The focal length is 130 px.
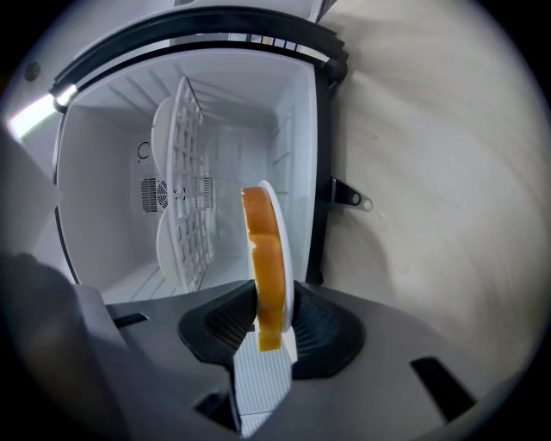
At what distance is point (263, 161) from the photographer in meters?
0.318

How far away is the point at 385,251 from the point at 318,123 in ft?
0.524

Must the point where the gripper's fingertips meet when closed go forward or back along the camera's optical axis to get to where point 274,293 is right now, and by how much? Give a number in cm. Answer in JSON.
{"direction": "back", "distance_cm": 1.9}

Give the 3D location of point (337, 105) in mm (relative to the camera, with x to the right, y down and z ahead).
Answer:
(94, -171, 143)

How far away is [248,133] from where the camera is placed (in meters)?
0.292

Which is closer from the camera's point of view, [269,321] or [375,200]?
[269,321]

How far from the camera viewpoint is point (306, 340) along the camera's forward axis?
0.228 ft

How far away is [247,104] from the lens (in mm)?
199

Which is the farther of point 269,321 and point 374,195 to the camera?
point 374,195

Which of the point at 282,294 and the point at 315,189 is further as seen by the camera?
the point at 315,189

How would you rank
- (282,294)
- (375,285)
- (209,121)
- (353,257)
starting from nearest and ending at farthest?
(282,294) → (375,285) → (353,257) → (209,121)

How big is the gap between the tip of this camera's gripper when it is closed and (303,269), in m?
0.080

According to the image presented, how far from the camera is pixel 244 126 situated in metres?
0.279

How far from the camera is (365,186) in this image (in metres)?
0.128

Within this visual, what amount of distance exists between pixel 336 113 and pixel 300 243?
0.201 m

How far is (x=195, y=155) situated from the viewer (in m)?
0.213

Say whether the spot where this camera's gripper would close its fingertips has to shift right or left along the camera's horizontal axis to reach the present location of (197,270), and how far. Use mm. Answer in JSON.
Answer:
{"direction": "left", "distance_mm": 142}

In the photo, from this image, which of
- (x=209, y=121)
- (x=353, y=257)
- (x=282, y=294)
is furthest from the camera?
(x=209, y=121)

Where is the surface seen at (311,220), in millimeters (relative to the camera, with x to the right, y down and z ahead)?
(45, -1, 155)

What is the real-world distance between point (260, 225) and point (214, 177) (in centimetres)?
27.6

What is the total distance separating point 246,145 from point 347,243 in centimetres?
31.2

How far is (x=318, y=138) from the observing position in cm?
13.4

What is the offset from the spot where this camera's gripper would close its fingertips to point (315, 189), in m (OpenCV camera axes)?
(0.055, -0.090, 0.041)

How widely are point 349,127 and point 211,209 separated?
1.090 ft

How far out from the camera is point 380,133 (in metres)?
0.099

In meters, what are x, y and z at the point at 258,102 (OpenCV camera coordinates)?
(-0.030, -0.222, 0.194)

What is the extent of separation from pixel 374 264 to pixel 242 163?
33.3cm
